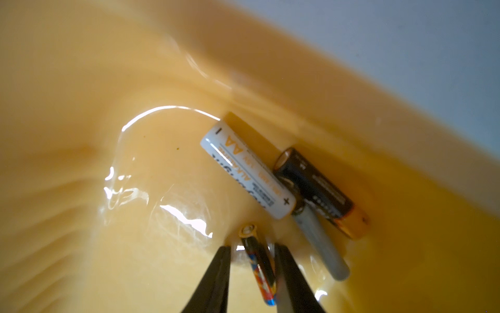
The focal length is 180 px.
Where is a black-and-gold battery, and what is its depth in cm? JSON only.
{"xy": [319, 192], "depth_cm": 7.4}
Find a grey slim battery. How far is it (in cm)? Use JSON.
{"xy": [320, 244], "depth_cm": 8.3}
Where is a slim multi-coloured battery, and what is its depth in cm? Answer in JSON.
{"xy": [259, 266], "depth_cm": 8.0}
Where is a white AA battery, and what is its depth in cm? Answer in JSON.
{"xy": [248, 168], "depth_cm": 7.3}
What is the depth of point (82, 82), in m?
0.071
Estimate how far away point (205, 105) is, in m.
0.078
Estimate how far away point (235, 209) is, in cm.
8.9
